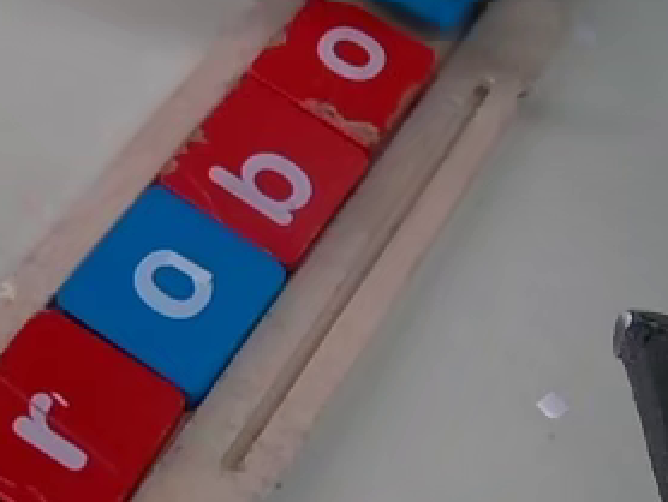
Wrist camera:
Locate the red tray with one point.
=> No red tray in view, so I can't say.
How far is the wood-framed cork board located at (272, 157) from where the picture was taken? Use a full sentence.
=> I can't find the wood-framed cork board in this picture.
